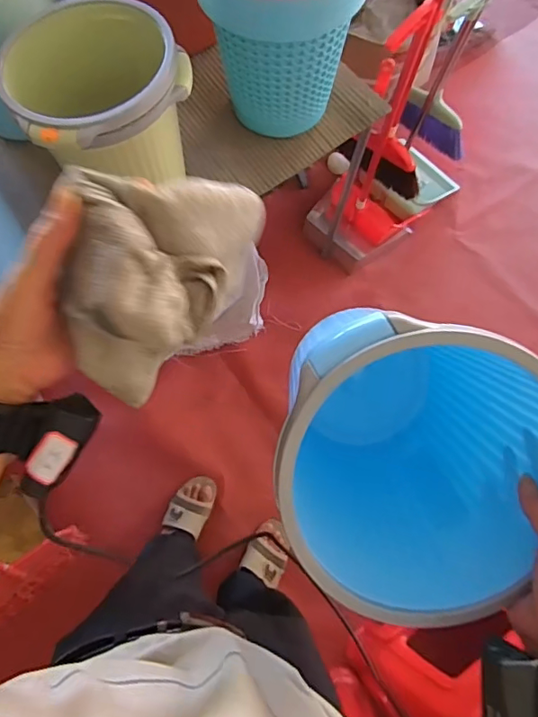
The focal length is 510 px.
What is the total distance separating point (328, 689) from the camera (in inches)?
25.70

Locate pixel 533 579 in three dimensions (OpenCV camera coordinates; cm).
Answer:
(19.5, 16.0, 41.4)

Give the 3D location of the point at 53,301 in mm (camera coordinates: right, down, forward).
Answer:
(-135, -37, 311)

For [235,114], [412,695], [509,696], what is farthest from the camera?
[412,695]

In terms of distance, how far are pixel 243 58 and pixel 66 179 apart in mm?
569

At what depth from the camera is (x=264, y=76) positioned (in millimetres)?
759

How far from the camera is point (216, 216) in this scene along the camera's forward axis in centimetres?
36.1

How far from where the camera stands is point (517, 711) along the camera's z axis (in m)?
0.38

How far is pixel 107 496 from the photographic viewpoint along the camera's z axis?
1.46 m

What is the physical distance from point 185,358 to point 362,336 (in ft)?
3.82

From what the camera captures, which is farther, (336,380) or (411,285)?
(411,285)

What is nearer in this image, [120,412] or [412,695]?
[412,695]

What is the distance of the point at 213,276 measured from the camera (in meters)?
0.35

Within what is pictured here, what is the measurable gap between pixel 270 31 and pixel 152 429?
1098 millimetres

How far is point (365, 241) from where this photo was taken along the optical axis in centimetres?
158.9

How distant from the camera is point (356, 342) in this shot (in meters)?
0.39

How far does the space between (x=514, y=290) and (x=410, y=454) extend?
1.21 metres

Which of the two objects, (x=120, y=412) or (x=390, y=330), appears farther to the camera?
(x=120, y=412)

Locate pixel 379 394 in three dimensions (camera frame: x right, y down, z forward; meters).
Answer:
(0.142, 0.042, 0.684)

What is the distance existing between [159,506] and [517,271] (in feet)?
4.27

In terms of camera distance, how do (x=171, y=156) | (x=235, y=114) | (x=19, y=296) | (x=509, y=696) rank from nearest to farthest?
(x=19, y=296) → (x=509, y=696) → (x=171, y=156) → (x=235, y=114)

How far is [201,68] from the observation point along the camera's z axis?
3.132ft

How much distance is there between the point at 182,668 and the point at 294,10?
75.8 centimetres
